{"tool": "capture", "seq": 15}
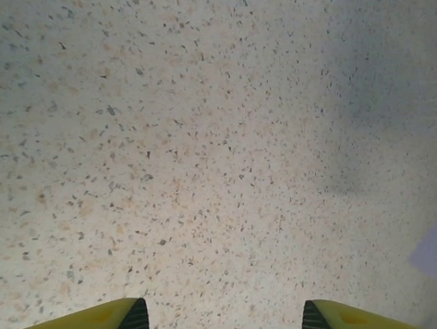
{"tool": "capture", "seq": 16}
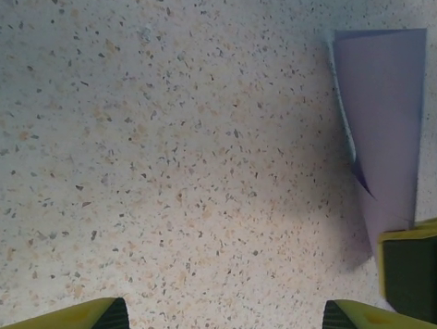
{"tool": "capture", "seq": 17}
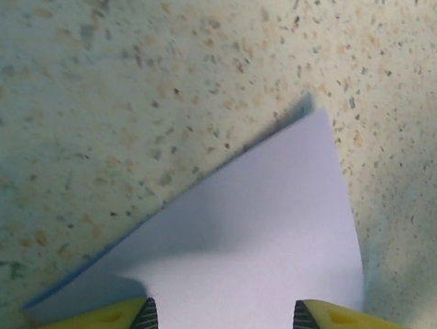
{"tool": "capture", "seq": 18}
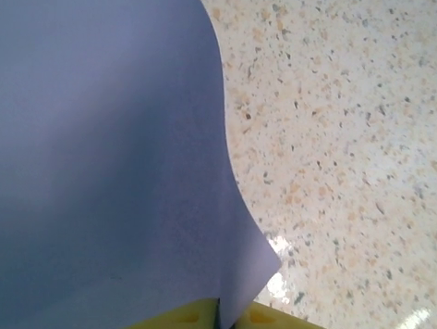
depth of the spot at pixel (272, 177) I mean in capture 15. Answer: 0.260 meters
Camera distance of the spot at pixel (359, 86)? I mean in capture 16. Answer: 0.251 meters
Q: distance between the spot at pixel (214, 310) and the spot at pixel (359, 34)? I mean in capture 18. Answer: 0.133 meters
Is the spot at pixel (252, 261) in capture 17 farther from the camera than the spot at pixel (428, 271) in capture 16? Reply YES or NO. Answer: NO
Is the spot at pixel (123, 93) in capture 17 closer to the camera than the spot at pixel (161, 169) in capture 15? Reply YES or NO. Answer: YES
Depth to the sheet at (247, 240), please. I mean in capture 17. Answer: 0.114 meters
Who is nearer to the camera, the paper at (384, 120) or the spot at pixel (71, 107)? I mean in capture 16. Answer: The spot at pixel (71, 107)
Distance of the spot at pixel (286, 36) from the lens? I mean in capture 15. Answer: 0.272 meters
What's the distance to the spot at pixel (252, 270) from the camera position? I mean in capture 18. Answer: 0.129 meters
